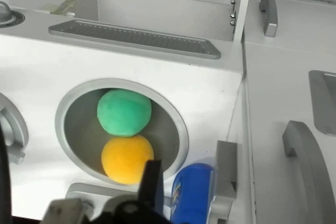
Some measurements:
40 mm of clearance, enough for the yellow ball at (127,157)?
a. No
b. Yes

a

